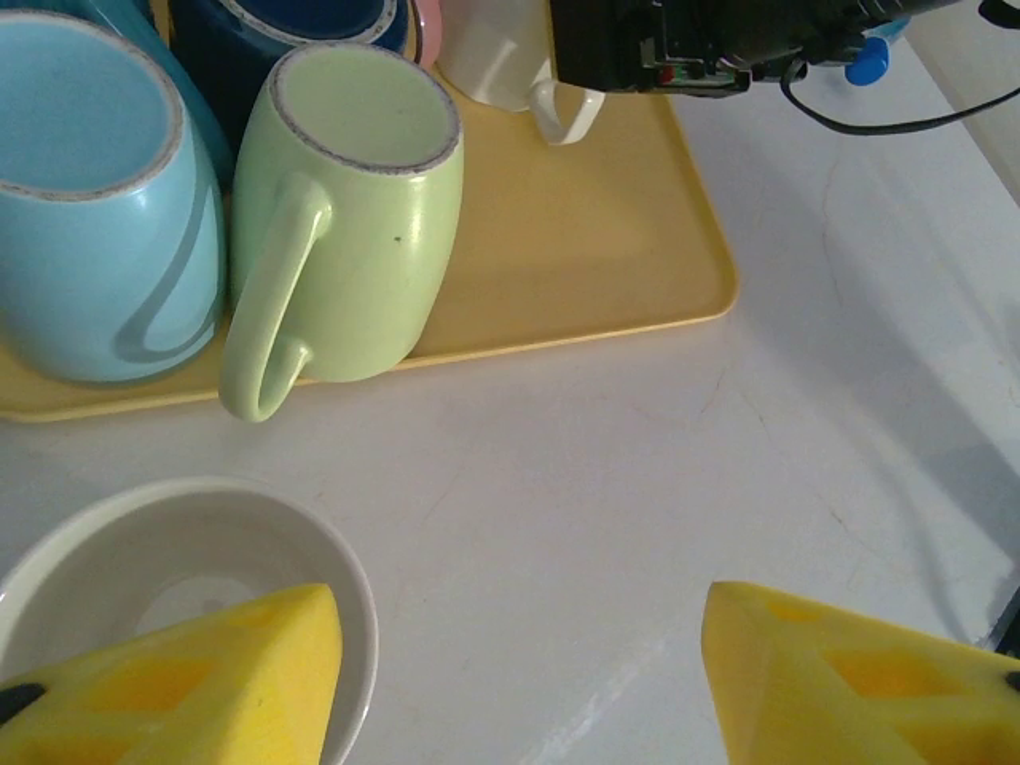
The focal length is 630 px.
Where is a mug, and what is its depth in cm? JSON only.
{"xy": [348, 184], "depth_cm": 17.6}
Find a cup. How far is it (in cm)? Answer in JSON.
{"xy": [494, 56], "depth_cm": 31.9}
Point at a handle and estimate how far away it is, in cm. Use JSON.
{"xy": [263, 359], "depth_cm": 19.3}
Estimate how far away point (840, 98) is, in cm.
51.6
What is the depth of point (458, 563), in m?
0.27
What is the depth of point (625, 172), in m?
0.38
